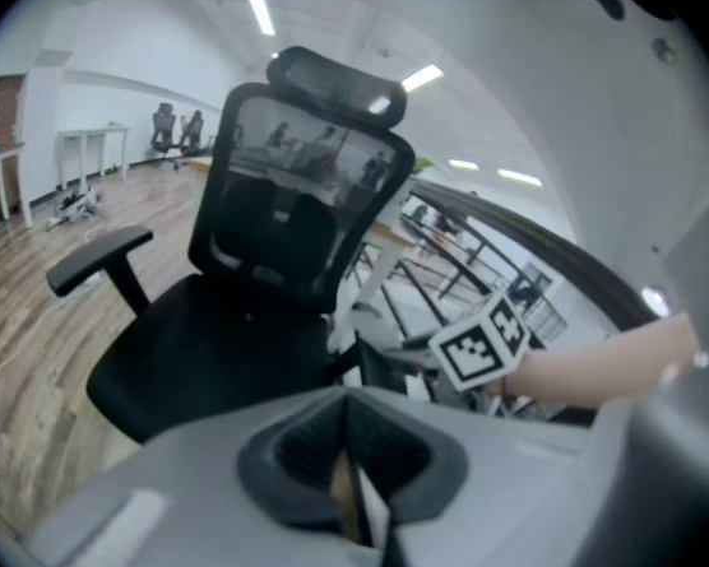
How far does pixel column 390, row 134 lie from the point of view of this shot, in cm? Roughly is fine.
Depth: 43 centimetres.
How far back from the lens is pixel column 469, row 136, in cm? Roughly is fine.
Approximately 372 centimetres.
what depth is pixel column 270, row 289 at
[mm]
Its depth is about 528 millimetres.
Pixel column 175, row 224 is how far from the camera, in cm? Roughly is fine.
Roughly 128 centimetres from the viewpoint.
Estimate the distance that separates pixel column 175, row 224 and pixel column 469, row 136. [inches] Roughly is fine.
Approximately 233 inches.
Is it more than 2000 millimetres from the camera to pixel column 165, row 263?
Nope
